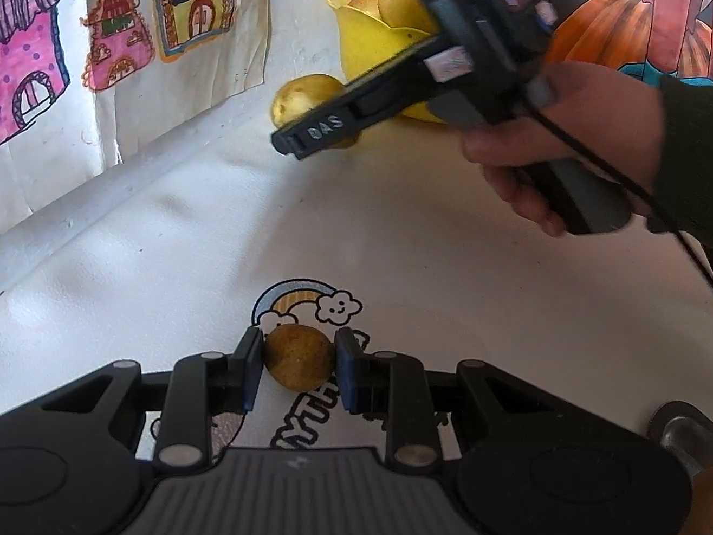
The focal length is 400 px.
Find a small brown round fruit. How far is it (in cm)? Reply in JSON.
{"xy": [298, 353], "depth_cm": 14.2}
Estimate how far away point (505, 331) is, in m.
0.188
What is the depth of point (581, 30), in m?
0.486
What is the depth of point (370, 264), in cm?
21.9
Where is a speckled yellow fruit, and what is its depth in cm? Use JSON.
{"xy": [301, 94], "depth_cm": 26.1}
